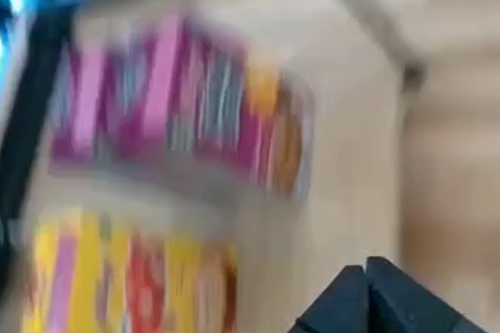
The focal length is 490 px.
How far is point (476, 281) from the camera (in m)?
0.299
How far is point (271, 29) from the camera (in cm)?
45.0
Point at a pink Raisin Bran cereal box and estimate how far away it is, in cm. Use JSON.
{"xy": [207, 109], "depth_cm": 26.2}
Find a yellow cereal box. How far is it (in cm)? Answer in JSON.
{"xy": [133, 288], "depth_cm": 28.2}
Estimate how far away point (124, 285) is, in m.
0.277
